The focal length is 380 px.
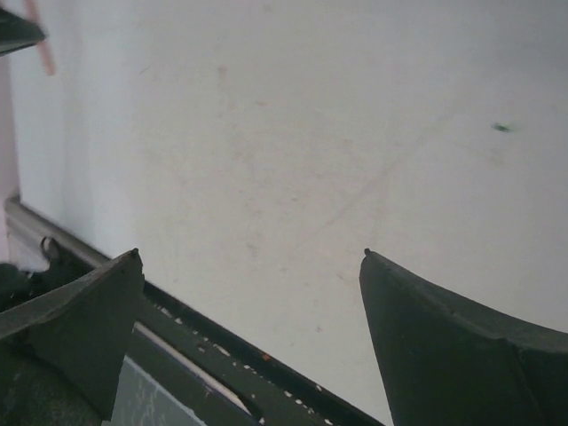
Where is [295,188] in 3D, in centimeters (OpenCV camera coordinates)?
(0.9, -2.1, 33.5)

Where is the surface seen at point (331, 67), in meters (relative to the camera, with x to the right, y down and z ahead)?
(0.035, -0.111, 0.295)

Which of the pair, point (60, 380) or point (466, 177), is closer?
point (60, 380)

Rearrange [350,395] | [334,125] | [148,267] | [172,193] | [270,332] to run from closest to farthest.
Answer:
1. [334,125]
2. [350,395]
3. [270,332]
4. [172,193]
5. [148,267]

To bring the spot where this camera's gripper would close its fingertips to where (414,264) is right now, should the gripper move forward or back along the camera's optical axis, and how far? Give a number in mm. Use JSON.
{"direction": "forward", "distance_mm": 139}

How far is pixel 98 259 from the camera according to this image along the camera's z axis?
551 mm

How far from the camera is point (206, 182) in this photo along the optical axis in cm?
39.6

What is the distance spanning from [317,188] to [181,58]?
199 millimetres

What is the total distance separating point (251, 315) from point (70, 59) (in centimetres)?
42.3

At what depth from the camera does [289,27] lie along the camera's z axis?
0.308 metres

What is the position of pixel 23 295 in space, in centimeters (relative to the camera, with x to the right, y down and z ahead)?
(-35.3, 11.3, 48.9)

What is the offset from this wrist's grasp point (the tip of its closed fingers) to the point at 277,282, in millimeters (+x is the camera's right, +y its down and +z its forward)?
(6, 49, 218)

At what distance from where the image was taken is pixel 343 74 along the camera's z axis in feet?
0.953

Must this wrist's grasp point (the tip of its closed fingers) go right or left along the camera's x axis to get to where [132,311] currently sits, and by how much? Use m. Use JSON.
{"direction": "left", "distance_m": 0.041}

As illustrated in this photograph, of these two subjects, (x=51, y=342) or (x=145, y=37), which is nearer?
(x=51, y=342)

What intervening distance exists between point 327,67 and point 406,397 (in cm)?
25.0

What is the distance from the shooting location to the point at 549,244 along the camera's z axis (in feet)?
0.787

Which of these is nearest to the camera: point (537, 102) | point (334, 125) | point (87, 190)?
point (537, 102)

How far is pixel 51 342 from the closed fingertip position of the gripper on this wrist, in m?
0.081

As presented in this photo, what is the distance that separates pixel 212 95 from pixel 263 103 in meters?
0.062

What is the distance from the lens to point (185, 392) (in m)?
0.483

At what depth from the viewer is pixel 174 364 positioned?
0.484m

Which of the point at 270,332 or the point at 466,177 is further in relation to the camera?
the point at 270,332

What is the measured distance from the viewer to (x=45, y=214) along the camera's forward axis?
0.638m

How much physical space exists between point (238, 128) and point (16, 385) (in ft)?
1.023

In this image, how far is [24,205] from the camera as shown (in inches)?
27.36

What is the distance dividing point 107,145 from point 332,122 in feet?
1.072
